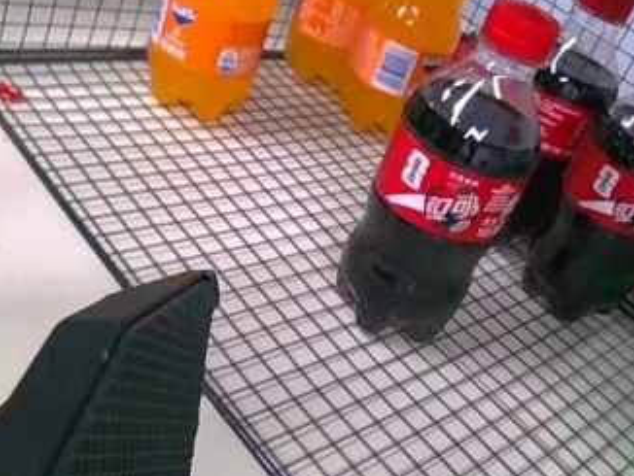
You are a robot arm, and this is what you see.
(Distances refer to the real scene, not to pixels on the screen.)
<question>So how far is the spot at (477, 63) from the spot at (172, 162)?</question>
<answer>17.5 centimetres</answer>
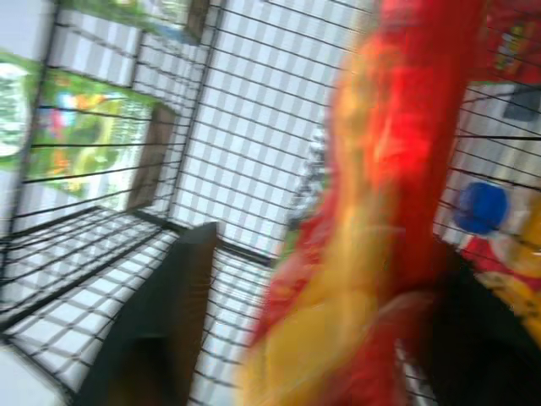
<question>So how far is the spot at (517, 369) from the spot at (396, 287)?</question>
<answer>2.5 centimetres</answer>
